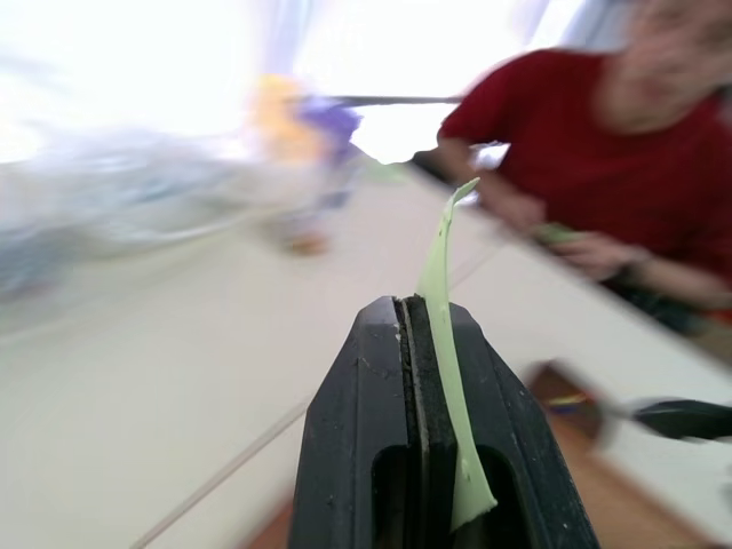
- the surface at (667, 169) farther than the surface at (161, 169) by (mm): 428
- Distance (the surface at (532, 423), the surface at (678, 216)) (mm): 1001
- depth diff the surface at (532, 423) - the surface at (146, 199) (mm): -343
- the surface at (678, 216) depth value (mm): 865
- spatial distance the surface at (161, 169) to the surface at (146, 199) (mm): 31
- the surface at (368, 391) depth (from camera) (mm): 64
